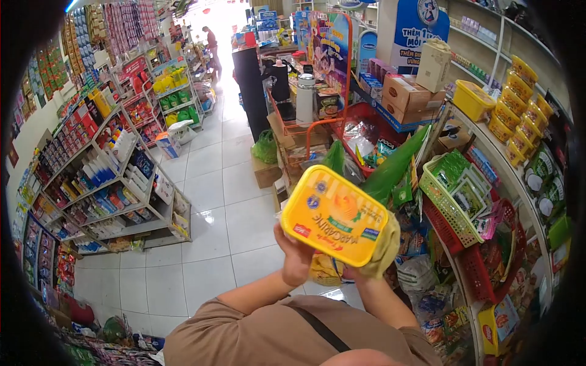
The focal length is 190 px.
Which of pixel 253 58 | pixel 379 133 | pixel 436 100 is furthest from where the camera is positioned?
pixel 253 58

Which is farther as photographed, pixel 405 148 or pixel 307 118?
pixel 307 118

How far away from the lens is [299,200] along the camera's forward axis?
271mm

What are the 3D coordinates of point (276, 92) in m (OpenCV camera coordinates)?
(-0.097, -0.459, 0.983)

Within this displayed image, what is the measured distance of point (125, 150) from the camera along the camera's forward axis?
862 millimetres

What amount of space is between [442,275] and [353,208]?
34.22 inches

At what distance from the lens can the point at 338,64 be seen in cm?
67.9

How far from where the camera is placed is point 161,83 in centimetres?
206.2

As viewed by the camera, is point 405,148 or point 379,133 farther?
point 379,133

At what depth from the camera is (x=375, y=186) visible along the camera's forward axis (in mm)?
742

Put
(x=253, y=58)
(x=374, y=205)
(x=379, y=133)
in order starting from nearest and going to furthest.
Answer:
(x=374, y=205), (x=379, y=133), (x=253, y=58)

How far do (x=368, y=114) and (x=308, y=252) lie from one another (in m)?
0.98

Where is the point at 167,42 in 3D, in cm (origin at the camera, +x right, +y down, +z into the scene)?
(-192.7, -200.3, 181.0)

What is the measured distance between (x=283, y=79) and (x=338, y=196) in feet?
2.96

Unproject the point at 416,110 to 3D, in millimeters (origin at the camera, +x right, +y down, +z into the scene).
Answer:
(502, -260, 617)

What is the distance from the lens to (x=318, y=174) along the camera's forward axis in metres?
0.28

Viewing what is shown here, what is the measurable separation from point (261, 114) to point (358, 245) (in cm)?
163.8

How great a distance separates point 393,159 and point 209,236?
1645mm

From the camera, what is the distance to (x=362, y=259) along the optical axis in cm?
27.6

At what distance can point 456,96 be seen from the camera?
13.33 inches

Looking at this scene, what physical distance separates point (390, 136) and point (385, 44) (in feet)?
1.63

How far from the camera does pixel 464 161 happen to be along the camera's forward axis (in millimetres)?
471
